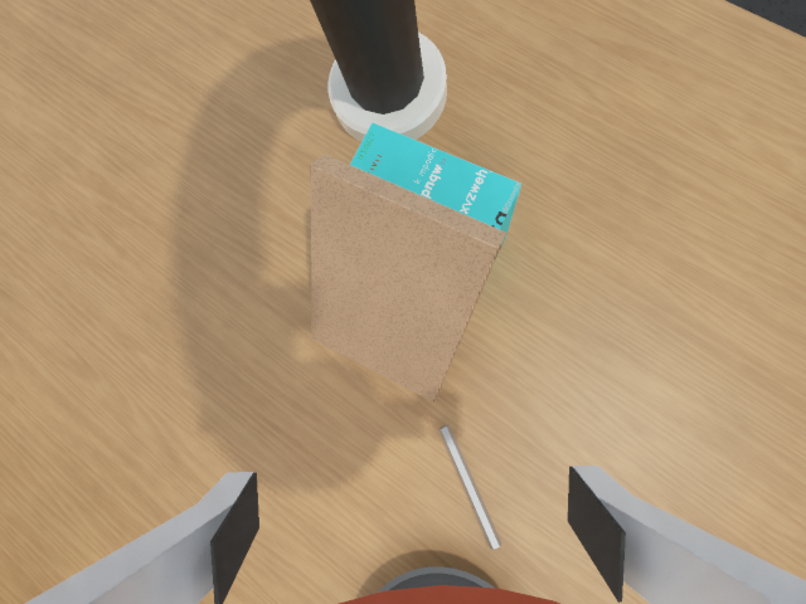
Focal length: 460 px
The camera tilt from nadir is 12°.
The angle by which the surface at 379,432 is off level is 0°.
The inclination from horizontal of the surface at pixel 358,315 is 55°.
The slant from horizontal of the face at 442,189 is 0°.
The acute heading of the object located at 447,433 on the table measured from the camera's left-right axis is 66°.
